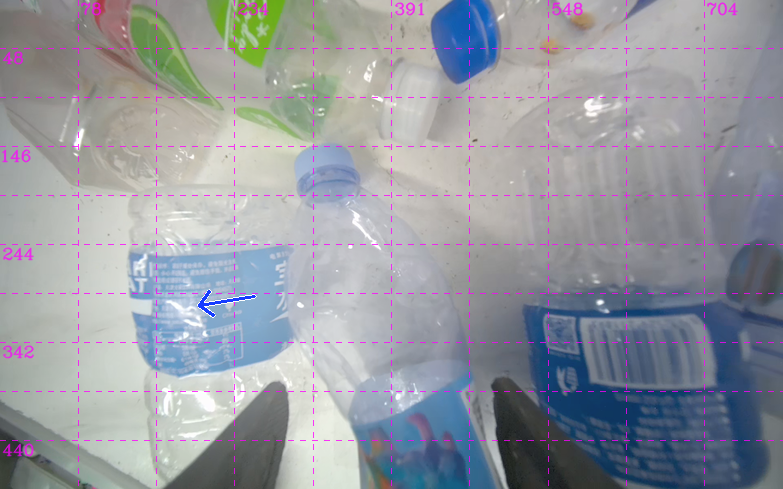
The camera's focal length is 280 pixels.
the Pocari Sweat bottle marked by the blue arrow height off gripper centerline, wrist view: 1.6 cm up
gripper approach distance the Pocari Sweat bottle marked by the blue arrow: 2.5 cm
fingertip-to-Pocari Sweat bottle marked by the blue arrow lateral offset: 7.3 cm to the left
